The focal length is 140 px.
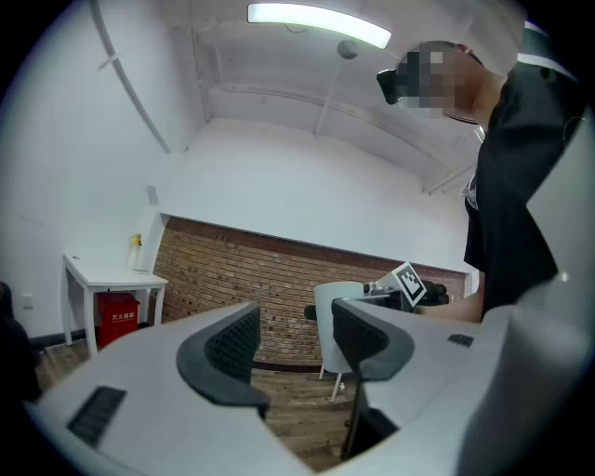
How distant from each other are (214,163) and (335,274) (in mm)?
1914

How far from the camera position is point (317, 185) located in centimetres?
154.5

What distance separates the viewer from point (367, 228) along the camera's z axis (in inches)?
59.82

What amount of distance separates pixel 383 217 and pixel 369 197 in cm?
30.3

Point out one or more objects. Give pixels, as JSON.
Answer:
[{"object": "cup", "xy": [324, 314]}]

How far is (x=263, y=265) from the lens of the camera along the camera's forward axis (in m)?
1.401

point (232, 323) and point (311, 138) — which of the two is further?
point (311, 138)

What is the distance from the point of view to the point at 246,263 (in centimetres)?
137.9

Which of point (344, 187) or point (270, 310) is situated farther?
point (344, 187)

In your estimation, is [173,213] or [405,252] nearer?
[173,213]

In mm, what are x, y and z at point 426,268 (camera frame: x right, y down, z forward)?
(1886, 455, 1606)

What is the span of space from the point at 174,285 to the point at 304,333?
1.477 metres

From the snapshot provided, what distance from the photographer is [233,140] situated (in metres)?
1.539

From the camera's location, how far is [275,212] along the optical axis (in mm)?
1394

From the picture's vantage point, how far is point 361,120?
4.748 feet

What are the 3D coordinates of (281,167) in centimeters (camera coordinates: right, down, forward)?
(-18.5, -80.9, 153.2)

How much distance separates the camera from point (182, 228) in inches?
53.10

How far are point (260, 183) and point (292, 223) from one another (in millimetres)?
567
